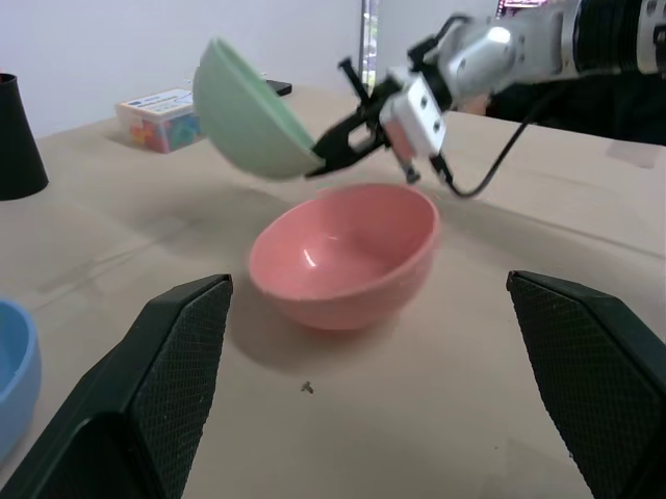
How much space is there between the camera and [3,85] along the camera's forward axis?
0.436m

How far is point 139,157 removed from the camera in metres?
0.582

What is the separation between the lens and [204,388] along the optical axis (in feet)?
0.267

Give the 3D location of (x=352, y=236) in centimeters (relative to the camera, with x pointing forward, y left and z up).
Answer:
(34.4, -1.5, 1.3)

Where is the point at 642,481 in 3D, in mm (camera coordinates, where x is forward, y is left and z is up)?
(61, -47, -35)

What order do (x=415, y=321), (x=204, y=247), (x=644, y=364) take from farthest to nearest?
(x=204, y=247) > (x=415, y=321) > (x=644, y=364)

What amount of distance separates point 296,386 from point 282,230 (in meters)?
0.124

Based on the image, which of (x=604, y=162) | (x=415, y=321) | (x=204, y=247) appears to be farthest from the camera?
(x=604, y=162)

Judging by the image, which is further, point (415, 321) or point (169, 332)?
point (415, 321)

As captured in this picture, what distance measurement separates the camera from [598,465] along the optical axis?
0.223 feet

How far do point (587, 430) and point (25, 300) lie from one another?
400 mm

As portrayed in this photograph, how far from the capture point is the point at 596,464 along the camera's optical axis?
68mm

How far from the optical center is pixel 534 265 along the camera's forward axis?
35.3cm

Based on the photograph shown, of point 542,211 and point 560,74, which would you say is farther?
point 542,211

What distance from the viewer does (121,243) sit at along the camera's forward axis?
0.400 metres

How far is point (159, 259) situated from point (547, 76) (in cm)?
37.1

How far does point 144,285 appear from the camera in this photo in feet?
1.136

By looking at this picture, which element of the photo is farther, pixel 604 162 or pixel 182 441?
pixel 604 162

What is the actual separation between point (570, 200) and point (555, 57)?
0.188 metres

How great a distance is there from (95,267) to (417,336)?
0.957 feet

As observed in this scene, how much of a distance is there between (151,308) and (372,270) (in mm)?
259

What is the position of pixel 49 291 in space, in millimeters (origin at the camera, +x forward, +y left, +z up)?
(344, 243, -34)

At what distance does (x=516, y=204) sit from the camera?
44.5cm
